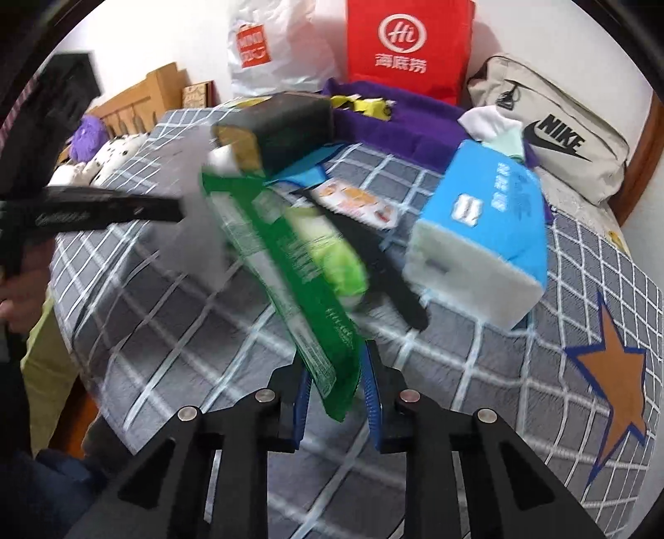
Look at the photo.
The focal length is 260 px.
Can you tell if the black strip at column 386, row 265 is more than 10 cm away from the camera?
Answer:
yes
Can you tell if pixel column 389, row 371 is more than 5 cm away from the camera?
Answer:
yes
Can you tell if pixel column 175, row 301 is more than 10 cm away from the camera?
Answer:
yes
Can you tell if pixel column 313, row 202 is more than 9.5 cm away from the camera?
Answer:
yes
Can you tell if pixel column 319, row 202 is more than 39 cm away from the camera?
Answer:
no
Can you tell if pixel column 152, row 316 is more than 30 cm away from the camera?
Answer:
no
